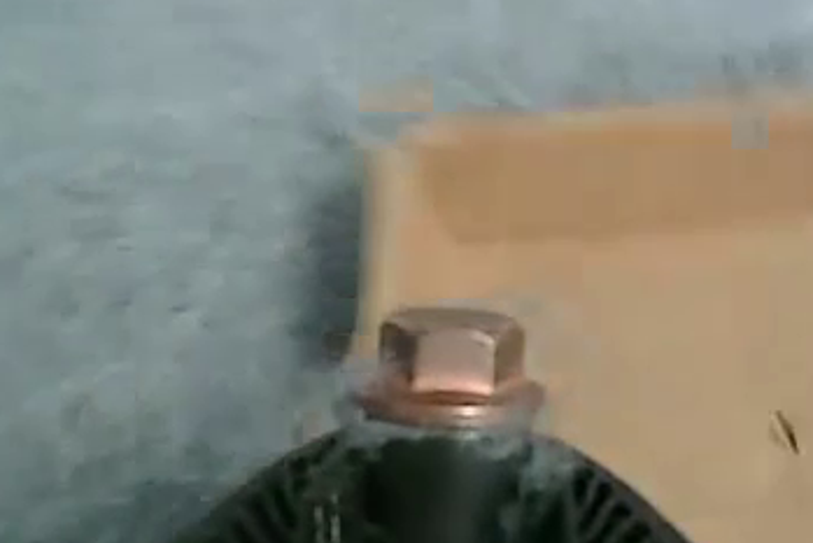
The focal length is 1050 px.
gripper aperture needed for the sleeved bolt seen at (455, 367), in m?
Answer: 0.017
What's the distance from my viewpoint to the sleeved bolt seen at (455, 367), in m?
Answer: 0.114
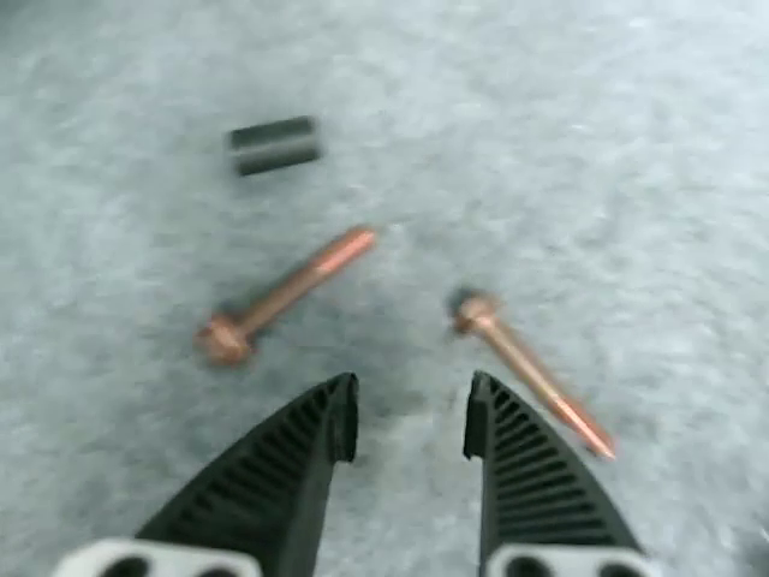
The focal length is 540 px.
gripper aperture needed for the black sleeve seen at (275, 144), in m?
Answer: 0.017
What's the distance from my viewpoint to the black sleeve seen at (275, 144), in m?
Answer: 0.205
